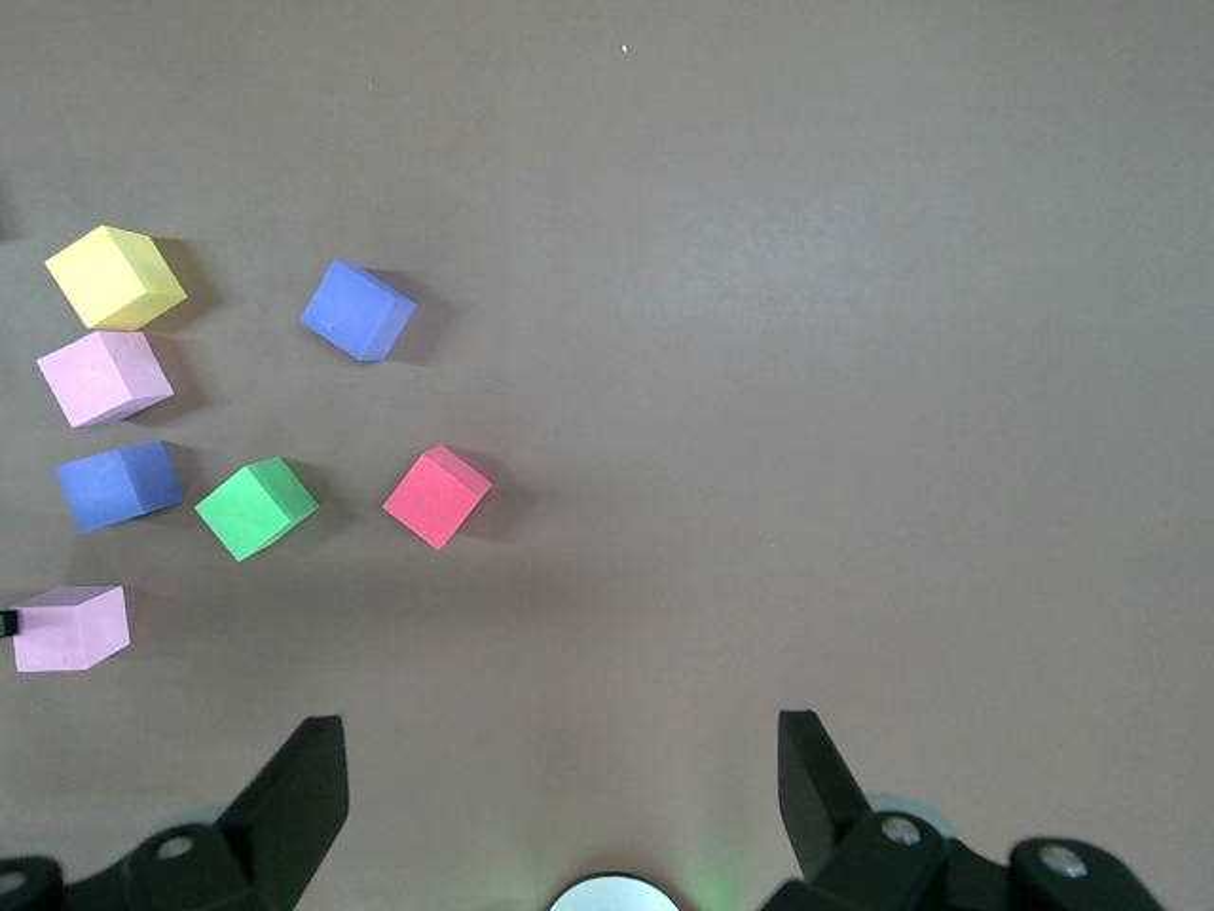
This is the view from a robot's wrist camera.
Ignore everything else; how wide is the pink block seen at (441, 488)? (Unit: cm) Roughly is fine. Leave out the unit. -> 6
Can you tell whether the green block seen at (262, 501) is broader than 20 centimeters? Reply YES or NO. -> NO
